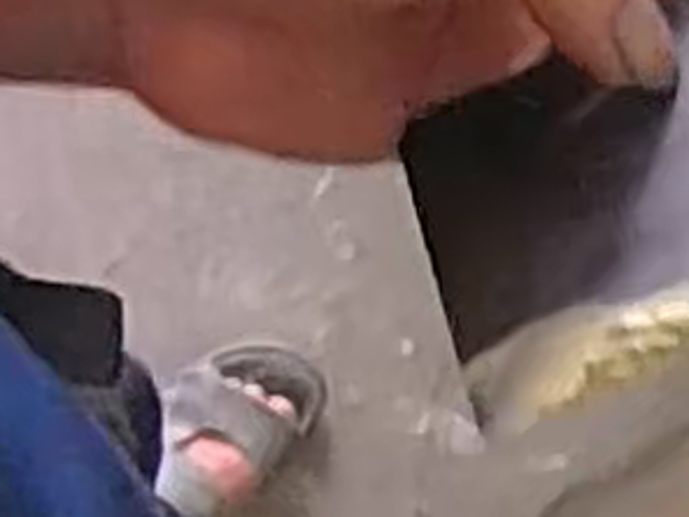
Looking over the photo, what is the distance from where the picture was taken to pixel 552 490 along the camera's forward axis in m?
1.38

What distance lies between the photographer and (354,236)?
131.7 cm

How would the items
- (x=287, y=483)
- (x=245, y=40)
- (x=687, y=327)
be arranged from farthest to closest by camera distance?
(x=287, y=483), (x=245, y=40), (x=687, y=327)

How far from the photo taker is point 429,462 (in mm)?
1379

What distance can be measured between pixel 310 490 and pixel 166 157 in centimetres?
28.6

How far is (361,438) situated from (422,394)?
0.205 ft

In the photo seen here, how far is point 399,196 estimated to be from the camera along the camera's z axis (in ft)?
4.19

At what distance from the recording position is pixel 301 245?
134.9 cm

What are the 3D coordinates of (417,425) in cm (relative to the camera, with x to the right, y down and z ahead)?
(5.9, 13.4, 138.2)

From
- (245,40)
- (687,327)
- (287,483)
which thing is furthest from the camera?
(287,483)

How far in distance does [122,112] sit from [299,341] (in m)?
0.23

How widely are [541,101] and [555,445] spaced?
3.449ft

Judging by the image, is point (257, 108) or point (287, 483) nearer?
point (257, 108)

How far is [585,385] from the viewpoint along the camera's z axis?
0.27 meters

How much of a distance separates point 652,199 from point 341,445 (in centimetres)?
111.3

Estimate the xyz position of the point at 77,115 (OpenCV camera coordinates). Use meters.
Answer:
(-0.210, -0.114, 1.369)

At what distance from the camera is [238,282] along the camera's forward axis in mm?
1386

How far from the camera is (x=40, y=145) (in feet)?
4.55

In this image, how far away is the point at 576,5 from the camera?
11.34 inches

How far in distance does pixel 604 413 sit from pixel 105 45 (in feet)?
3.55

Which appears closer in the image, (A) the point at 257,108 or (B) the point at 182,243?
(A) the point at 257,108

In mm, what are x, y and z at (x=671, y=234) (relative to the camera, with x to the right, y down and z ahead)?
(55, -4, 286)

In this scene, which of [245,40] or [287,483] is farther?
[287,483]
